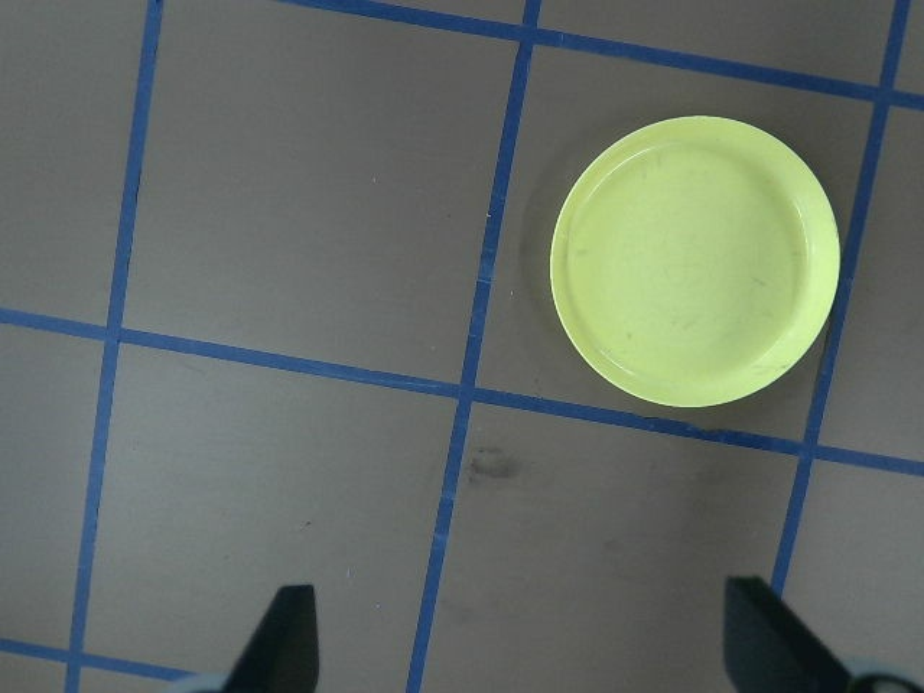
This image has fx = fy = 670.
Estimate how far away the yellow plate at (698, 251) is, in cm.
42.7
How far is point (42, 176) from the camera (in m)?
0.439
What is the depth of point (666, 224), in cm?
43.5
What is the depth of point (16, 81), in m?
0.433
